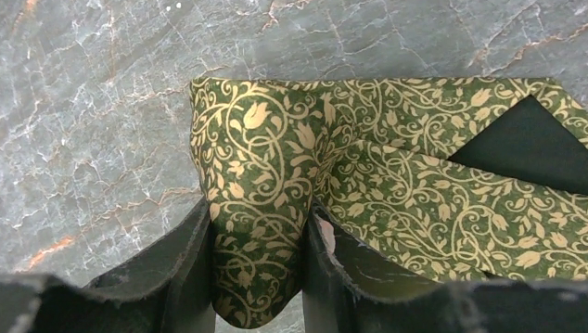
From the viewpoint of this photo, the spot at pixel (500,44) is 14.7 cm away.
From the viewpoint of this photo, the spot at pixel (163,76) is 21.3 cm away.
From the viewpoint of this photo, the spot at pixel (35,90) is 26.1 cm away.
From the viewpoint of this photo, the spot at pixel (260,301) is 10.6 cm away.
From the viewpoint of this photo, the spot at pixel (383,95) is 15.8 cm away.
